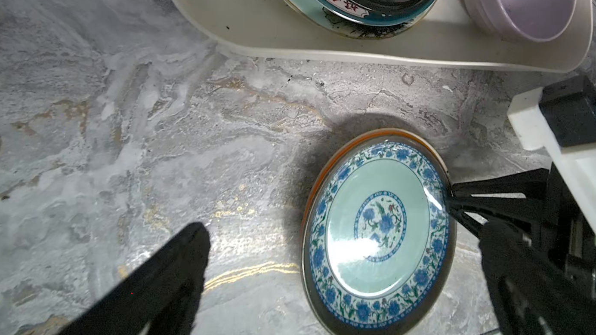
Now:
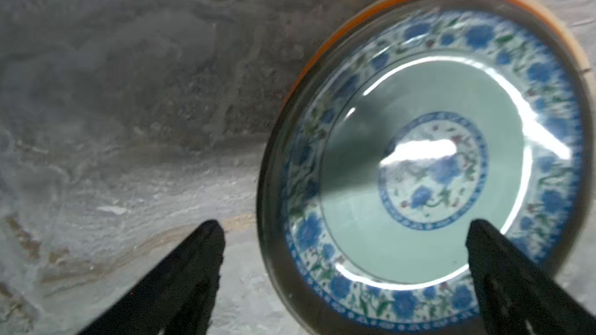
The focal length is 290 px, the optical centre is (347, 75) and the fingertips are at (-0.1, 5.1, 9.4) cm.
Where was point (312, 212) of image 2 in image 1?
[320, 245]
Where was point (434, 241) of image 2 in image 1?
[380, 269]
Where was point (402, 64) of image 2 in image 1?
[369, 163]
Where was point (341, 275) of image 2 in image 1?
[331, 287]
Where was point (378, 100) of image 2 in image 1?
[357, 182]
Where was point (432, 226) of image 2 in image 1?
[379, 259]
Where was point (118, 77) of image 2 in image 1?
[217, 171]
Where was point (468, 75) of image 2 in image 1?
[394, 173]
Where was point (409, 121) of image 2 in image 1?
[370, 195]
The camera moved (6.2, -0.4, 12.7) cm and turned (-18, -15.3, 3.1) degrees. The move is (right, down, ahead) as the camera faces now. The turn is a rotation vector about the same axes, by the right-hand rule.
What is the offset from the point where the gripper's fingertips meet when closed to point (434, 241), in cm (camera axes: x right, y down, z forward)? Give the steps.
Same point in image 1: (380, 269)
Lens distortion: small, but non-square pixels can throw off triangulation
Depth by eye ≈ 15.0 cm
Right of the camera ≈ 4.5 cm
Down from the camera ≈ 8.1 cm
Offset = (right, down, depth) - fingertips = (4.5, 8.1, 15.0) - (-0.1, 5.1, 9.4) = (4.6, 3.0, 5.6) cm
Between the fingers? no
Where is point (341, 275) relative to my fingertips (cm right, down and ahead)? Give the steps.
Same point in image 1: (331, 287)
Lens distortion: small
Without the rotation = (331, 287) rotated by (18, 15.3, -3.1) degrees = (414, 172)
Parallax in y = 172 - 275 = -103 px
Pixels from centre = 172 - 75 = 97 px
Depth = (focal length · move down - pixels from centre · move ahead) / parallax = (290 · (-0.4) - 97 · 12.7) / (-103) = (-116 - 1231.9) / (-103) = -1347.9 / (-103) = 13.1 cm
Right of the camera ≈ -0.3 cm
Down from the camera ≈ 8.5 cm
Offset = (right, down, depth) - fingertips = (-0.3, 8.5, 13.1) - (-0.1, 5.1, 9.4) = (-0.2, 3.4, 3.7) cm
Between the fingers? no
